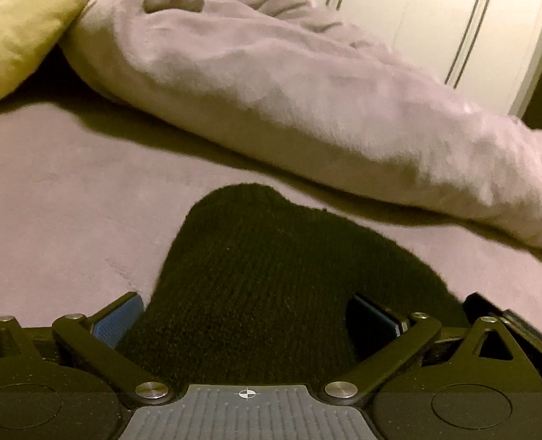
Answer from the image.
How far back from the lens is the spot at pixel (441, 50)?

Around 147.5 cm

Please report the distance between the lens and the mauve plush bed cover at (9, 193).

Around 15.2 cm

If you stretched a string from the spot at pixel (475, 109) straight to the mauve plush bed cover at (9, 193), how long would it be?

Around 42.3 cm

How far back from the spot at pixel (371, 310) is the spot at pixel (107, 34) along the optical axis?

Around 9.3 cm

